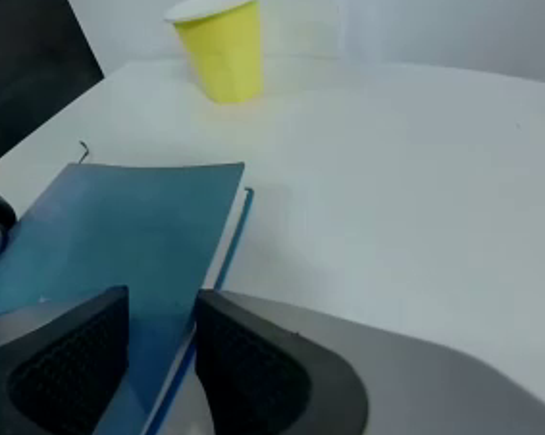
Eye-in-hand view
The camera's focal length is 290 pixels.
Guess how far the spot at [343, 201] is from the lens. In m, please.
About 0.151 m.
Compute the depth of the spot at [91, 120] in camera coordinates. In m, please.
Somewhere near 0.244 m.
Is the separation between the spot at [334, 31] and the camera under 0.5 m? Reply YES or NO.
YES
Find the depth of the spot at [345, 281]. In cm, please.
Somewhere near 12.6 cm.
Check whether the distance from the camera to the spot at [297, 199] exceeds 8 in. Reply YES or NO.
NO
